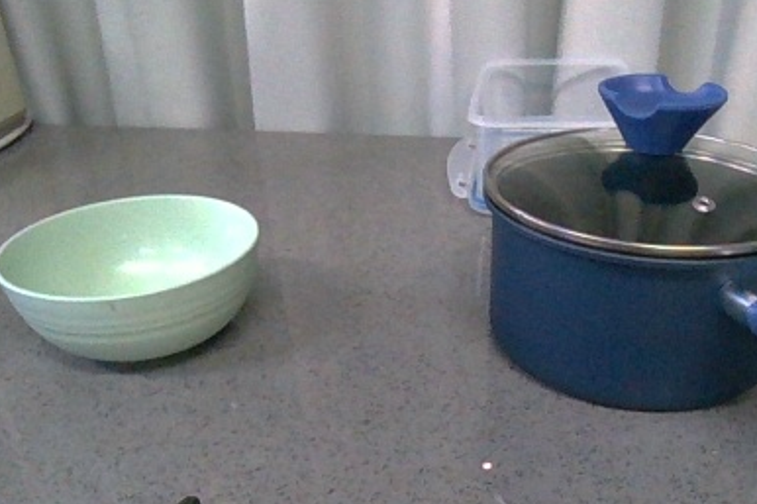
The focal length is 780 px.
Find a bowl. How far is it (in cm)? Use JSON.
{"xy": [69, 265], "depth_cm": 43.9}
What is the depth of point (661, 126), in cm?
36.3
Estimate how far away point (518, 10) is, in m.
0.701
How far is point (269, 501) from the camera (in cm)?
32.4
